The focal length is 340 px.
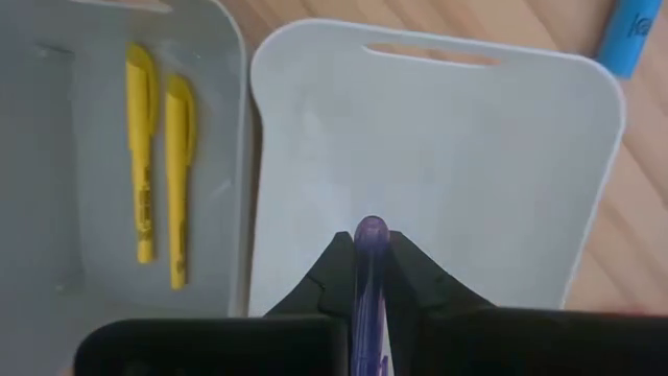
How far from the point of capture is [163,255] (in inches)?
9.02

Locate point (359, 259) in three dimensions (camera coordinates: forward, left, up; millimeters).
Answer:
(98, -8, -20)

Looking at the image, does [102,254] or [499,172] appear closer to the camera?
[499,172]

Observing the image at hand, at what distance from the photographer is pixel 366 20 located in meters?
0.195

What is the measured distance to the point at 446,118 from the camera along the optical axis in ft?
0.650

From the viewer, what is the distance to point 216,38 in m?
0.195

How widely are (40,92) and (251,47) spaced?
4.80 inches

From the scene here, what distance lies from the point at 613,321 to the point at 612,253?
9.47 inches

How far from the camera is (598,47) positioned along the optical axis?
19.2cm

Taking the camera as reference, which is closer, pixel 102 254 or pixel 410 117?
pixel 410 117

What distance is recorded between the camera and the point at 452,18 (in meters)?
0.193

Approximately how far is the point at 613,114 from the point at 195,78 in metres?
0.206

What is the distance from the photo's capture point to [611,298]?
0.738ft

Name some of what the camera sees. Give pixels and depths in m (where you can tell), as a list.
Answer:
- blue marker (633, 38): 0.177 m
- purple marker (370, 274)
- white tray (438, 179): 0.209 m

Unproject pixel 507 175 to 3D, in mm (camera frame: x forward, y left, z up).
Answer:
(205, -109, 9)

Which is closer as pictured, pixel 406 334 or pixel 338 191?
pixel 406 334

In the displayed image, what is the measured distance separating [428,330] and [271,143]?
11.1cm

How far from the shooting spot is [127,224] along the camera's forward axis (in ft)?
0.740
